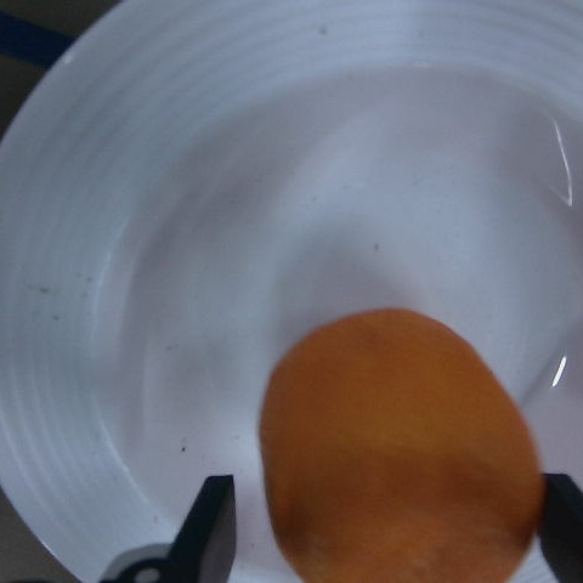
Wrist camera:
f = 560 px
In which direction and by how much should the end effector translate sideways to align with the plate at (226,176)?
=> 4.0 cm left
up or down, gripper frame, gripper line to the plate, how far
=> 8.8 cm up
